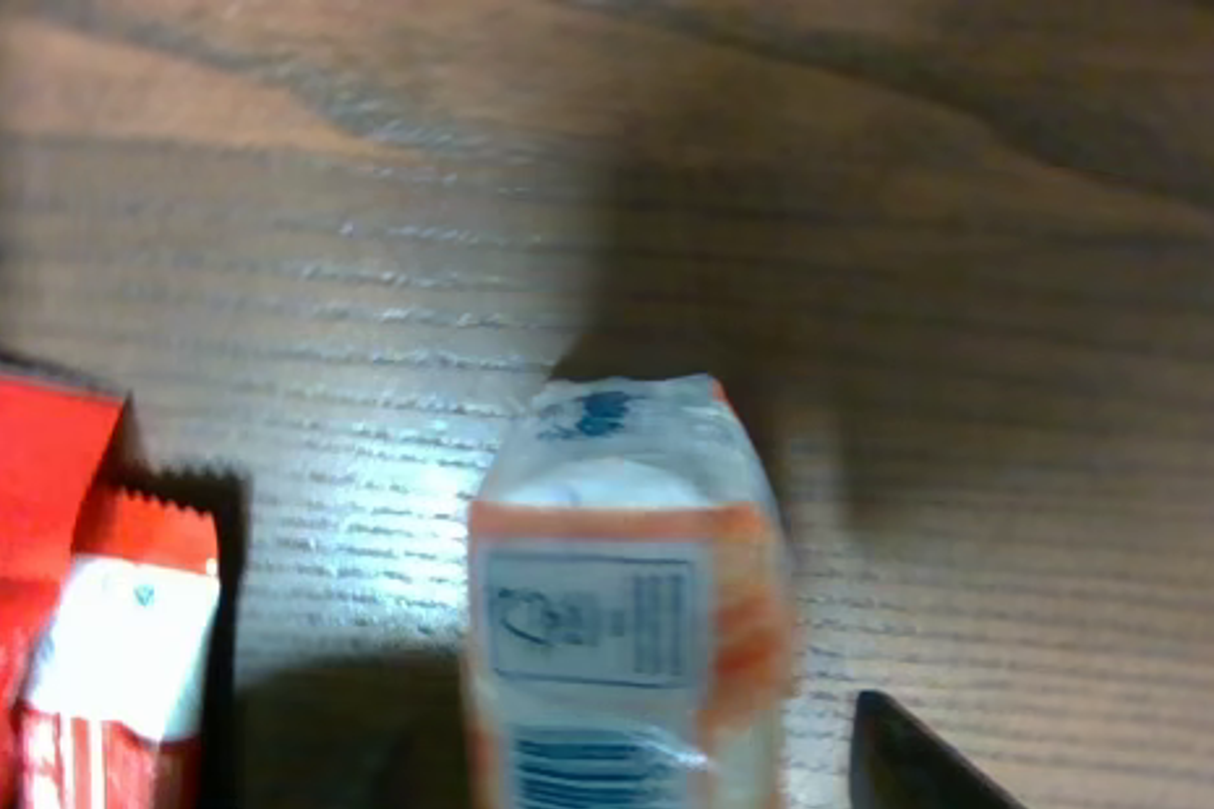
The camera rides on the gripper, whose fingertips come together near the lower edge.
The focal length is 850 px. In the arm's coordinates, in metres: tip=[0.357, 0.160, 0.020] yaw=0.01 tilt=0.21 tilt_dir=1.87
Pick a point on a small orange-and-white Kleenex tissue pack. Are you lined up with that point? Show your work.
Small orange-and-white Kleenex tissue pack: pixel (633, 648)
Spot straight below the gripper: (614, 776)
Gap right in the picture: about 0.002 m
Gap up in the picture: about 0.027 m
Picture right, in the arm's axes = (cos(yaw), sin(yaw)) = (cos(0.01), sin(0.01)) = (1.000, 0.010)
Picture up, in the arm's axes = (-sin(yaw), cos(yaw)) = (-0.010, 1.000)
Move = gap right * picture right + gap up * picture up = 0.002 * (1.000, 0.010) + 0.027 * (-0.010, 1.000) = (0.002, 0.027) m
Goal = tip + move = (0.357, 0.160) + (0.002, 0.027) = (0.359, 0.187) m
Length of the move = sqrt(0.002^2 + 0.027^2) = 0.027 m
Lined up (within 0.02 m)? 0.027 >= 0.02, so no
